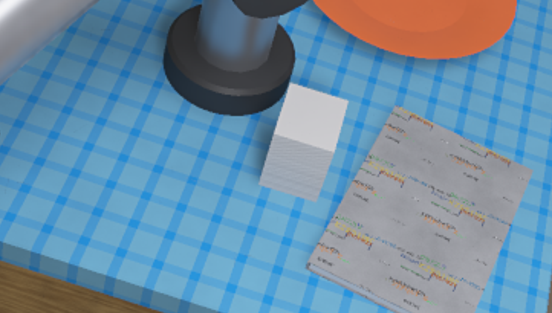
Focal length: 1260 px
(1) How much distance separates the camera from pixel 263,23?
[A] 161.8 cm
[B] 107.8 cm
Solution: B
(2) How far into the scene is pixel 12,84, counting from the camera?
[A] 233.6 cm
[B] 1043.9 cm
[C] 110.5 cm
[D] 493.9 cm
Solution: C
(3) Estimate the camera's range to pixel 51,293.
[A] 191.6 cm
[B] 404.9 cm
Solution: A
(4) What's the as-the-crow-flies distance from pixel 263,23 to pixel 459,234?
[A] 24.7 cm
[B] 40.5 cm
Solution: A
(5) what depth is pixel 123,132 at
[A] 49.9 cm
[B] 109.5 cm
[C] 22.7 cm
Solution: B
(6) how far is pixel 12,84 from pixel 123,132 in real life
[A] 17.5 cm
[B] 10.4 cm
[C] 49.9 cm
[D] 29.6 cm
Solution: B
